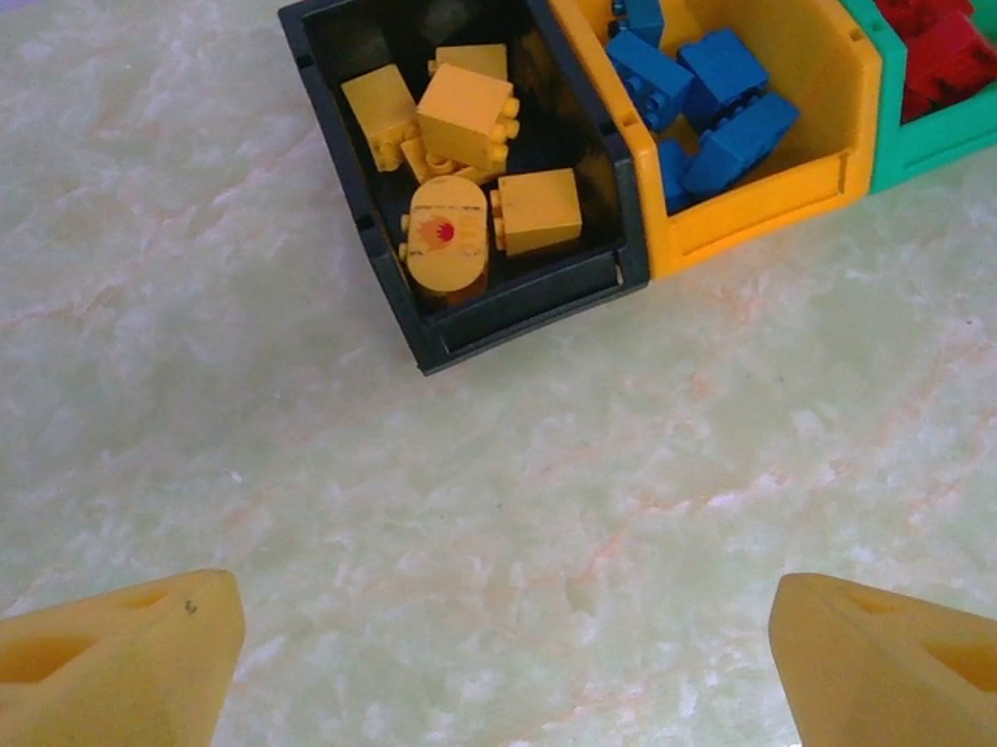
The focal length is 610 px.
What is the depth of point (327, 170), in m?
0.353
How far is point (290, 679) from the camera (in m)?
0.283
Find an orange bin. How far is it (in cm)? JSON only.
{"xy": [821, 63], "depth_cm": 28.9}
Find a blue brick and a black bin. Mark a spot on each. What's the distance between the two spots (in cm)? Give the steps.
Blue brick: at (656, 81), depth ≈ 32.0 cm
Black bin: at (340, 39), depth ≈ 30.4 cm
Gap across the image ≈ 16.3 cm
Depth gap = 32.0 - 30.4 = 1.6 cm
Distance = sqrt(gap across the image^2 + depth gap^2) = sqrt(16.3^2 + 1.6^2) = 16.4 cm
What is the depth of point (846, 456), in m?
0.302
